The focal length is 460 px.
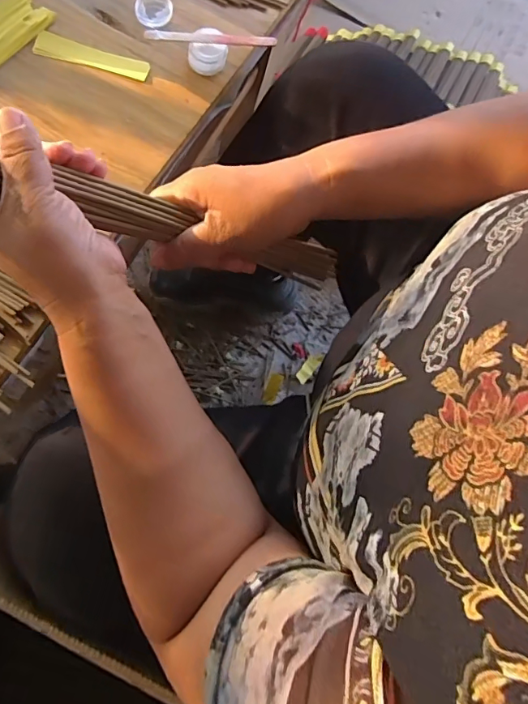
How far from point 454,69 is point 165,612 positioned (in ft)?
3.09

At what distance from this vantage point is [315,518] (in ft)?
0.88

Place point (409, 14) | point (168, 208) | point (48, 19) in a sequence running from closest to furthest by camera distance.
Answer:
point (168, 208)
point (48, 19)
point (409, 14)

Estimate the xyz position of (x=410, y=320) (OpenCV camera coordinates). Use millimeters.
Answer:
(72, -22, 264)

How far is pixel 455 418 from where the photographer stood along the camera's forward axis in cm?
20.6

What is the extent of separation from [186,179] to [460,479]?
204 mm

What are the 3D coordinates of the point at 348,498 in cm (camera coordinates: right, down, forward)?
(3.2, 6.0, 23.4)

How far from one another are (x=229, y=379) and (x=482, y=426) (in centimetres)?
61.0

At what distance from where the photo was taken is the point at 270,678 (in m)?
0.21

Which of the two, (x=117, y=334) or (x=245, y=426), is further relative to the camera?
(x=245, y=426)

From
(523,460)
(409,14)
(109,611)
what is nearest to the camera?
(523,460)

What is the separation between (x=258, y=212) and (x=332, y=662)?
0.668ft

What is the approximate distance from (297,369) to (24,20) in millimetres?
630

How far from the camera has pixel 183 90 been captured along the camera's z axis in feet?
1.27

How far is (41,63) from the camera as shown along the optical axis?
35.6cm

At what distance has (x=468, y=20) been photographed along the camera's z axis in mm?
1001

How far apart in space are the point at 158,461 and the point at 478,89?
2.942 ft

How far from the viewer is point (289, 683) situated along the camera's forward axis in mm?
199

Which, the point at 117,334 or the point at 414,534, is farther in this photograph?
the point at 117,334

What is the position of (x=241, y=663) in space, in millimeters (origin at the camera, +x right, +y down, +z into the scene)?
(-16, 124, 222)

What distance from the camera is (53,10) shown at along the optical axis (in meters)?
0.37

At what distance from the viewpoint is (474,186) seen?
30.4 cm

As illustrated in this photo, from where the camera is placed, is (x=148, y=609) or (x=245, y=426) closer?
(x=148, y=609)
